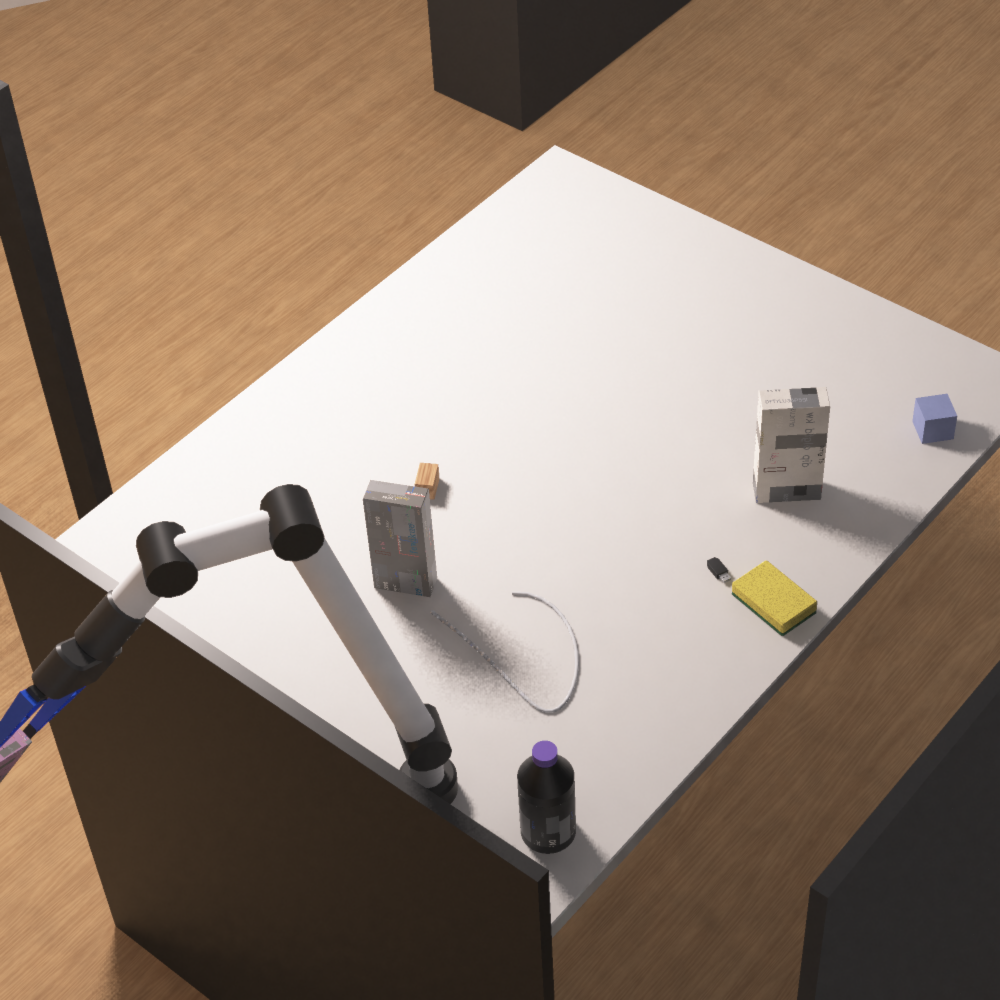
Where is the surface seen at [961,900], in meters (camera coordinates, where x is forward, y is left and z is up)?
(2.439, -0.536, -0.465)

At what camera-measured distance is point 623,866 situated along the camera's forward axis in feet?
11.85

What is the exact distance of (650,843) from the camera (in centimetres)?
364.2

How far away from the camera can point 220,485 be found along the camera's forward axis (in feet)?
9.89

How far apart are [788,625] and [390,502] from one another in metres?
0.55

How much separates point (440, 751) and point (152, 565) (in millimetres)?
497

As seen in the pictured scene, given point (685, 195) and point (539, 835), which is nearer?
point (539, 835)

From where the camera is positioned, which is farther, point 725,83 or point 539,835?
point 725,83

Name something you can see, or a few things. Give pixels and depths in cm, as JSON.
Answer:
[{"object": "box", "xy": [790, 444], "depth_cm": 286.3}]

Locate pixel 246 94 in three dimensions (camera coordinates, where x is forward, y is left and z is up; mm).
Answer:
(5206, 628, 1005)

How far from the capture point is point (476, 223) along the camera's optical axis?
133.71 inches

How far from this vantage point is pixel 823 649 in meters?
3.92

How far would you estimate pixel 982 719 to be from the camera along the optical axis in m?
2.13

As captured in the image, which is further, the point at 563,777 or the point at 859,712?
the point at 859,712

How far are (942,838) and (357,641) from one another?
0.67m

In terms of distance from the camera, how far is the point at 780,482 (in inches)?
114.84

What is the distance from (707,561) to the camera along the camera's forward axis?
2863 millimetres

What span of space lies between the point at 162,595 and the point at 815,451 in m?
1.03
